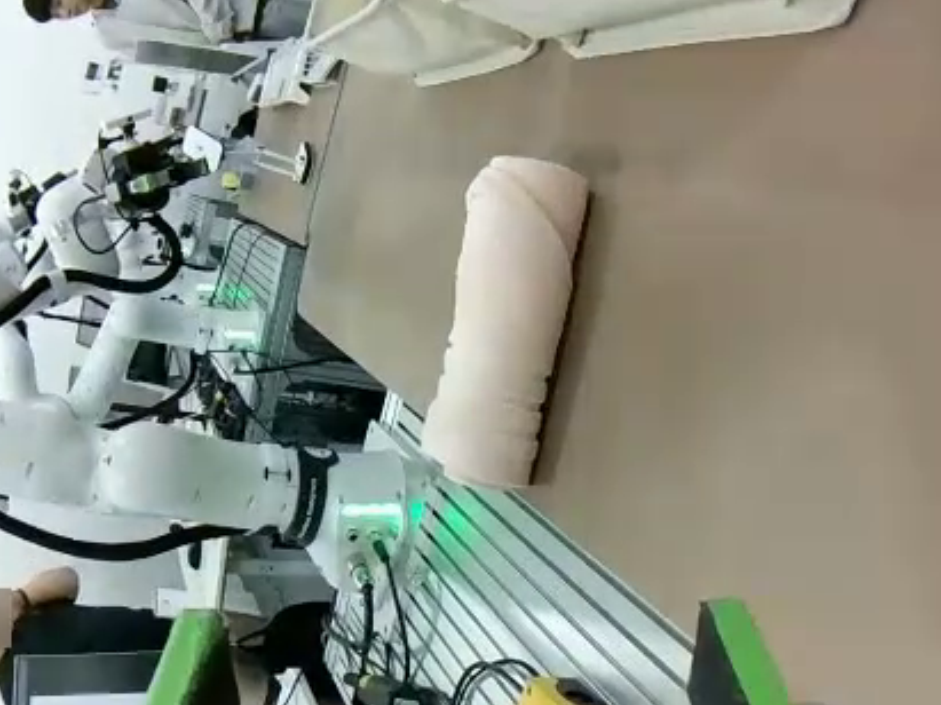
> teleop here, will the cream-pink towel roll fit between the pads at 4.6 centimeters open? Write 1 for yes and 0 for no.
0
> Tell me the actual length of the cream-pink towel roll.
Estimated 21.0 centimeters.
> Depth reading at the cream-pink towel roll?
Estimated at 51.3 centimeters.
